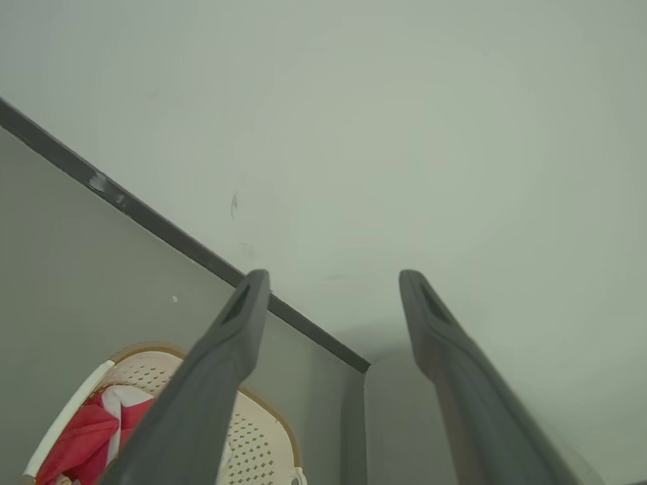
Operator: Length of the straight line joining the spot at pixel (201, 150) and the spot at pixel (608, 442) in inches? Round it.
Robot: 67
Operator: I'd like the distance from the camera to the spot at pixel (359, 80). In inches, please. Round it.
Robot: 18
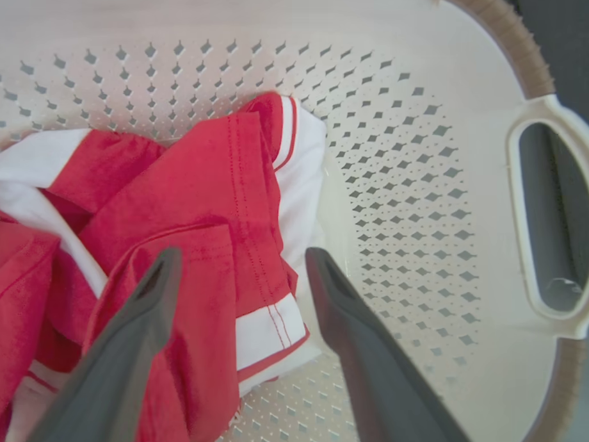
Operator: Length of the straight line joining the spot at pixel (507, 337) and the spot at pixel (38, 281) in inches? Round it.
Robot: 10
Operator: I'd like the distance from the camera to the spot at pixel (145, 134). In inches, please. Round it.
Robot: 8
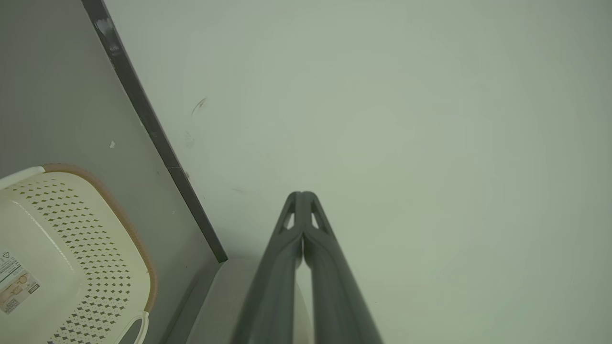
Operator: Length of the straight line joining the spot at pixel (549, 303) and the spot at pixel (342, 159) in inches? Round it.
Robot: 37
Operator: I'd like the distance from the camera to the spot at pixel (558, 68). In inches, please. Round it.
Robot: 15
